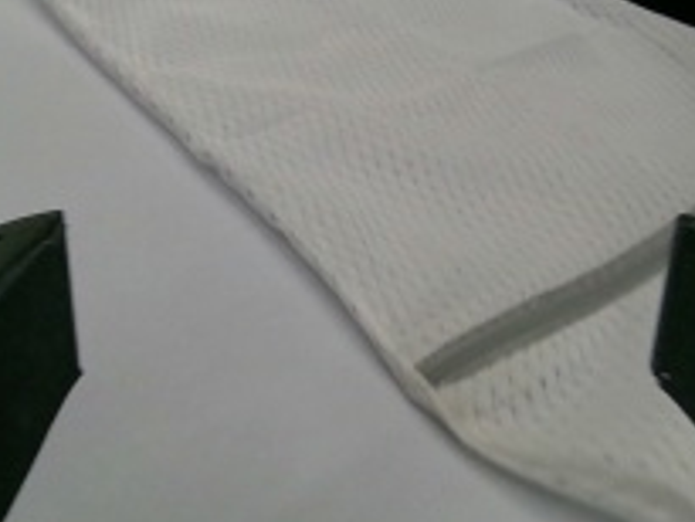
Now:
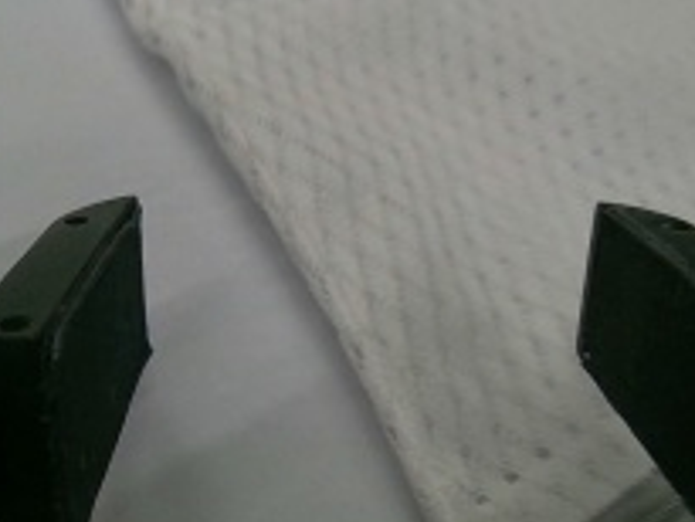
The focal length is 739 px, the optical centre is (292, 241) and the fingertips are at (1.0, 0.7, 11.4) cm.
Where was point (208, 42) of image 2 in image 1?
[235, 155]
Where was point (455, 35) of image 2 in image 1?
[366, 144]
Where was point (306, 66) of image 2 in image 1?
[288, 164]
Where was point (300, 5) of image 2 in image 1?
[280, 135]
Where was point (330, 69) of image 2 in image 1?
[301, 166]
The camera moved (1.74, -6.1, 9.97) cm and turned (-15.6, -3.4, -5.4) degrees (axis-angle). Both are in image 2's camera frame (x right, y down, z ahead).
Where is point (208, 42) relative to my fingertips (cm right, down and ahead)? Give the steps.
In image 1: (235, 155)
Lens distortion: small
With the camera's turn undone = (235, 155) rotated by (15.6, 3.4, 5.4) degrees = (296, -64)
Disparity in y = -64 - 42 = -106 px
Pixels from centre = -64 - 241 = -305 px
Depth = (focal length * move down - pixels from centre * move ahead) / disparity = (739 * (-6.1) - (-305) * 9.97) / (-106) = (-4507.9 - (-3040.85)) / (-106) = -1467.05 / (-106) = 13.8 cm
Right of the camera = (x - centre x) * depth / focal length = (208 - 292) * 13.8 / 739 = -1.6 cm
Down from the camera = (y - centre y) * depth / focal length = (42 - 241) * 13.8 / 739 = -3.7 cm
From the fingertips = (right, down, depth) - fingertips = (-1.6, -3.7, 13.8) - (1.0, 0.7, 11.4) = (-2.6, -4.4, 2.4) cm
Would the fingertips close on that exact spot? no
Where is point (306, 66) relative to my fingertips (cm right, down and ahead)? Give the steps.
In image 1: (288, 164)
Lens distortion: small
With the camera's turn undone = (288, 164) rotated by (15.6, 3.4, 5.4) degrees = (351, -49)
Disparity in y = -49 - 66 = -115 px
Pixels from centre = -49 - 241 = -290 px
Depth = (focal length * move down - pixels from centre * move ahead) / disparity = (739 * (-6.1) - (-290) * 9.97) / (-115) = (-4507.9 - (-2891.3)) / (-115) = -1616.6 / (-115) = 14.1 cm
Right of the camera = (x - centre x) * depth / focal length = (306 - 292) * 14.1 / 739 = 0.3 cm
Down from the camera = (y - centre y) * depth / focal length = (66 - 241) * 14.1 / 739 = -3.3 cm
From the fingertips = (right, down, depth) - fingertips = (0.3, -3.3, 14.1) - (1.0, 0.7, 11.4) = (-0.7, -4.0, 2.7) cm
Would the fingertips close on that exact spot? no
